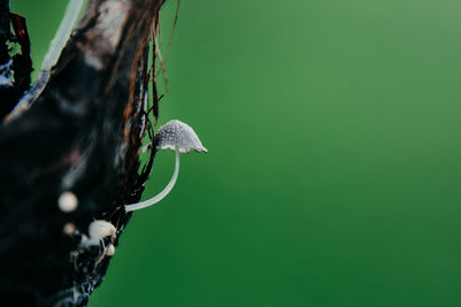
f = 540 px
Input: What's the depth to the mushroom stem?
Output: 74mm
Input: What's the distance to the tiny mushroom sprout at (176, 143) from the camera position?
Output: 79mm
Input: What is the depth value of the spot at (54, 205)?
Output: 47mm
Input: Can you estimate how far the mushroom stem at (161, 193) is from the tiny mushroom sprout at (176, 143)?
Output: 9mm
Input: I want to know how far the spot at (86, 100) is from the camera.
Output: 48mm
